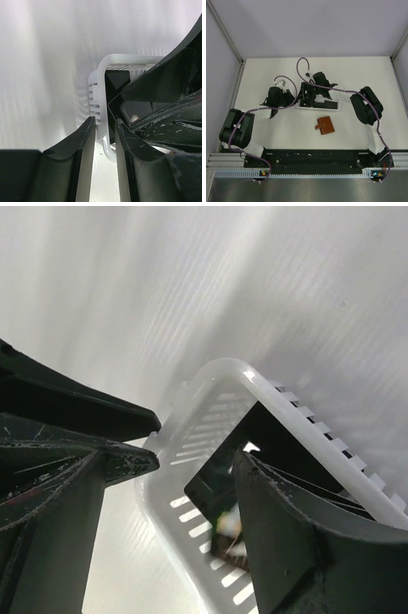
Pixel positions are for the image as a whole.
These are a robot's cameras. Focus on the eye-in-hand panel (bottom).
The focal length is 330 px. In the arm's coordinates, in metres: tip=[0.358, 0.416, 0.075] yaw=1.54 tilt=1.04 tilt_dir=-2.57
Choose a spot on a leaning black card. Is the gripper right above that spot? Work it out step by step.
Leaning black card: at (217, 483)
Going straight down, the gripper lands at: (214, 448)
Gap right in the image ~ 0.003 m
Gap up in the image ~ -0.018 m
Image right, in the arm's axes = (cos(yaw), sin(yaw)) = (cos(1.54), sin(1.54)) = (0.031, 1.000)
Image up, in the arm's axes = (-sin(yaw), cos(yaw)) = (-1.000, 0.031)
Move = gap right * image right + gap up * image up = 0.003 * (0.031, 1.000) + (-0.018) * (-1.000, 0.031) = (0.018, 0.002) m
Target = tip + move = (0.358, 0.416) + (0.018, 0.002) = (0.376, 0.418) m
Distance to move = sqrt(0.018**2 + 0.002**2) = 0.018 m
Lined up (within 0.02 m)? 0.018 < 0.02, so yes
